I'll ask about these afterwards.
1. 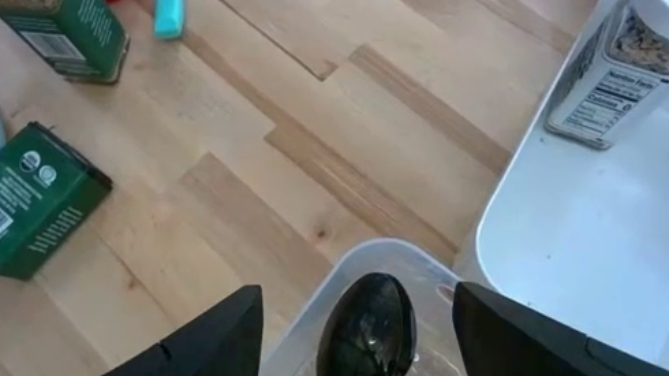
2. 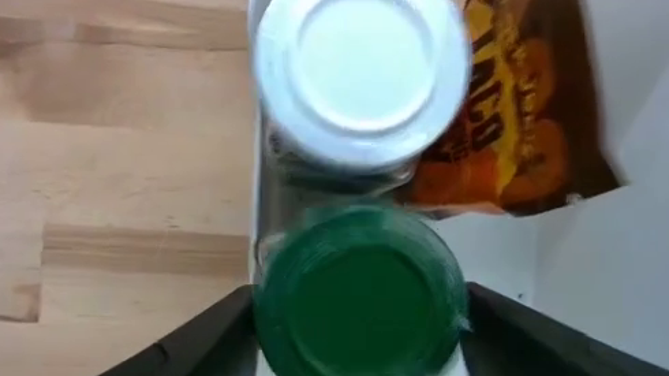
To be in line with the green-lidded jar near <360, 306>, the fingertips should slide four millimetres to the left.
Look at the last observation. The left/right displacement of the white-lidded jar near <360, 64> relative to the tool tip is four millimetres to the left.
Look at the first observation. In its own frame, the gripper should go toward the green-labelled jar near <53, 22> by one hundred sixty-five millimetres to the left and seventy-nine millimetres up.
